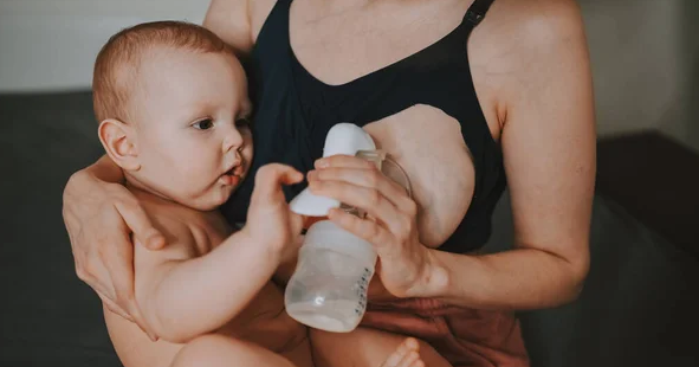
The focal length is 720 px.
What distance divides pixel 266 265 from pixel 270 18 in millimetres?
385

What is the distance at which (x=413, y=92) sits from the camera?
2.48ft

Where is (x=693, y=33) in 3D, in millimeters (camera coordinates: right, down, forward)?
(813, -353, 1705)

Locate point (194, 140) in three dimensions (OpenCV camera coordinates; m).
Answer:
(-0.17, -0.05, 0.78)

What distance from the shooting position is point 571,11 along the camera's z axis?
0.71m

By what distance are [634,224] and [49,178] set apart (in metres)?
1.16

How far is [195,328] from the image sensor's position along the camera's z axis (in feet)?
2.11

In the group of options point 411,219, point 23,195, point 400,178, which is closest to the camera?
point 411,219

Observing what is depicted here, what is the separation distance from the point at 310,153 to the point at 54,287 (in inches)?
24.0

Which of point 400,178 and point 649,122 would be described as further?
point 649,122

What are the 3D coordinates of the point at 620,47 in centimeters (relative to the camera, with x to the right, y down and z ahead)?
(66, -33, 177)

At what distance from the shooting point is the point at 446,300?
2.38 feet

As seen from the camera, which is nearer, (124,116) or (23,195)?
(124,116)

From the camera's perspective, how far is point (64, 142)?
152 centimetres

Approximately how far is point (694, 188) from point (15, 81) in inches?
64.3

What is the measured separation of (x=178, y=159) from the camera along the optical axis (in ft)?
2.58

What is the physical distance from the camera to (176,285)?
0.64 m

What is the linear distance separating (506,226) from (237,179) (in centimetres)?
74

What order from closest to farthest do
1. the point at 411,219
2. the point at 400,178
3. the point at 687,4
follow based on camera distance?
the point at 411,219 < the point at 400,178 < the point at 687,4

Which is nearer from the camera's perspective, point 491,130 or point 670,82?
point 491,130

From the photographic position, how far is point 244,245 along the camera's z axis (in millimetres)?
605

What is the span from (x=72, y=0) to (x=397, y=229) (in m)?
1.33

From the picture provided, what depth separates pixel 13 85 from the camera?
1694 millimetres
